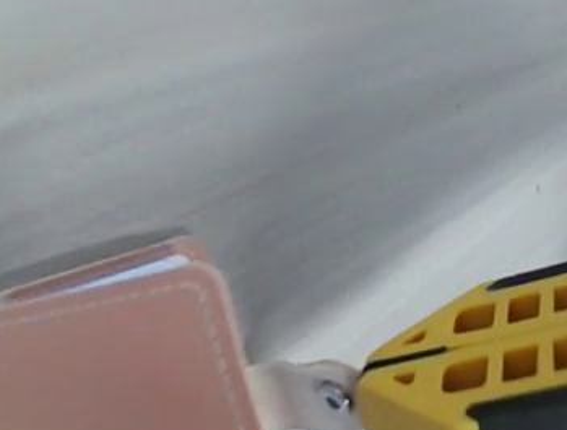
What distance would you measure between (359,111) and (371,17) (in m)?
0.042

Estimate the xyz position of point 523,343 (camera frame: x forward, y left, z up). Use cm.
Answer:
(13.2, -4.9, -2.6)

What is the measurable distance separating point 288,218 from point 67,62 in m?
0.089

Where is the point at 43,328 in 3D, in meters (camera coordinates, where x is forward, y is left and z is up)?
(0.123, 0.046, -0.021)

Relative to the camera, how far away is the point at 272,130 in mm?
222

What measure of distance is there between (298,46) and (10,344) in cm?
14.9

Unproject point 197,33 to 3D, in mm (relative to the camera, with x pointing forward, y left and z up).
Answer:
(203, 27, 56)

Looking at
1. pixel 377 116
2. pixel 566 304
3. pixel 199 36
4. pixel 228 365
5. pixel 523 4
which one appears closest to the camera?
pixel 228 365

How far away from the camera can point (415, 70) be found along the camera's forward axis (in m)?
0.283

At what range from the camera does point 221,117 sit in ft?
0.680

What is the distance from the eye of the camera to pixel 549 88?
387 millimetres

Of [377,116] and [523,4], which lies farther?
[523,4]

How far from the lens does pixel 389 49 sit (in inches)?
10.69

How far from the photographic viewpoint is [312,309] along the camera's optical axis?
22.6 cm

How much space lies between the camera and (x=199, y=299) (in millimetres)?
116

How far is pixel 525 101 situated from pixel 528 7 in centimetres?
6.7

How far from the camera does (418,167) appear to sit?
0.278 m

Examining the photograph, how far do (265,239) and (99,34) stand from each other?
0.082 metres

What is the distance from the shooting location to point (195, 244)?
193 mm

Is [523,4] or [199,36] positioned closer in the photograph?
[199,36]

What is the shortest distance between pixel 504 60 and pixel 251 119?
189 mm

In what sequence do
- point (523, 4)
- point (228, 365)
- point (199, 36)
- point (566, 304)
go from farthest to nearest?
point (523, 4)
point (199, 36)
point (566, 304)
point (228, 365)
